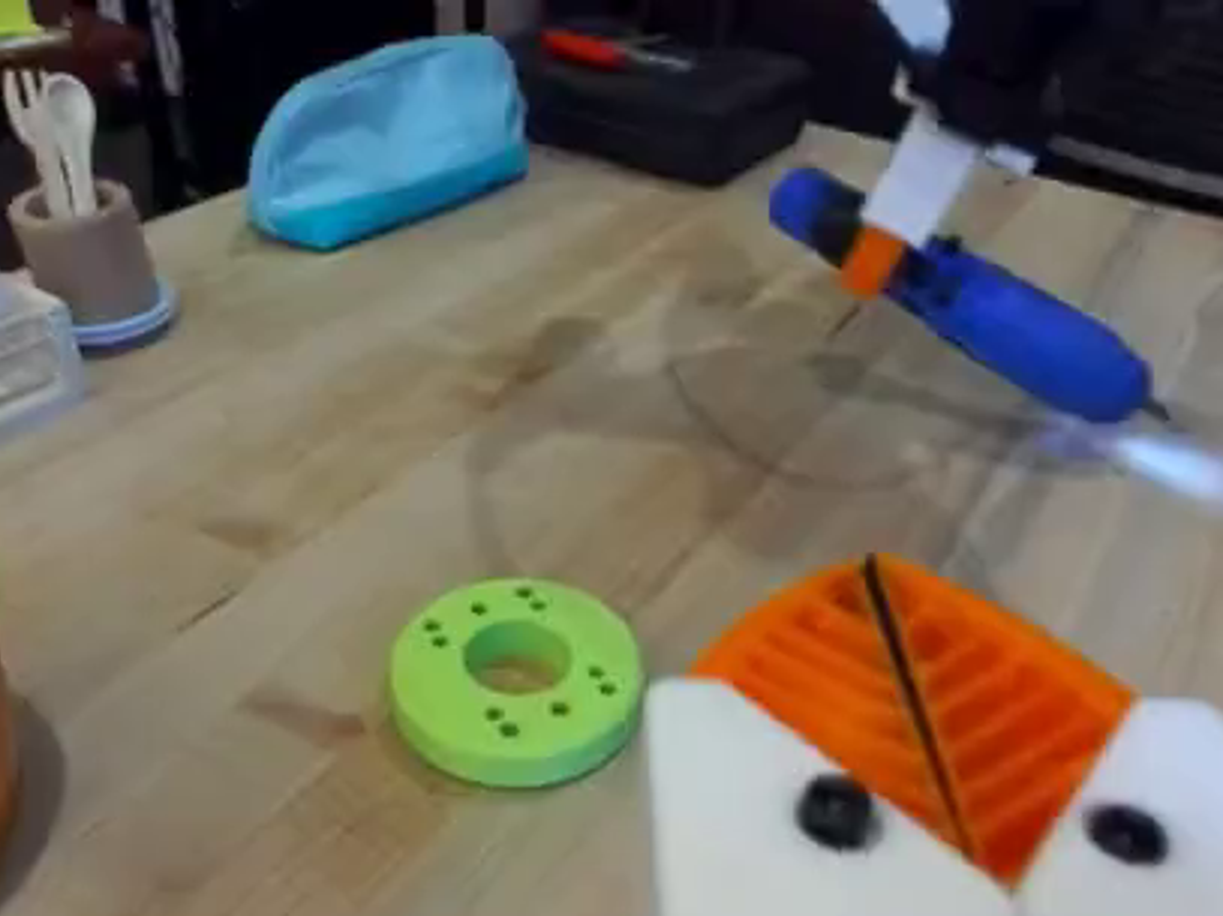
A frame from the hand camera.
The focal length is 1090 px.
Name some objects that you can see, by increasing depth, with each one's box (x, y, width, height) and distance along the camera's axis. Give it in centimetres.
- green ring: [391, 580, 252, 207], 35.7 cm
- terracotta pot: [9, 180, 150, 147], 54.9 cm
- teal pouch: [246, 36, 280, 213], 70.0 cm
- black case: [508, 36, 300, 150], 77.0 cm

